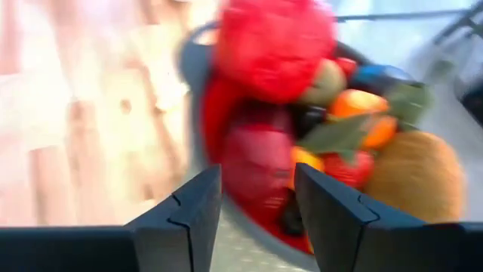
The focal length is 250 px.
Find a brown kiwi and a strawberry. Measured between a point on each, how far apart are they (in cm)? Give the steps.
Brown kiwi: pixel (416, 180), depth ≈ 14.2 cm
Strawberry: pixel (352, 174), depth ≈ 15.0 cm
Gap in the image plane ≈ 3.4 cm
Depth gap = 15.0 - 14.2 = 0.8 cm
Total distance = √(gap in the image plane² + depth gap²) = √(3.4² + 0.8²) = 3.5 cm
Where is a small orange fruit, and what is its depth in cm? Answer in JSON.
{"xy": [356, 102], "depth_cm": 16.7}
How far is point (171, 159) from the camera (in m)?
0.36
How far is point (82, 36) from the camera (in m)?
0.41
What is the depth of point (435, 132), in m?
1.84
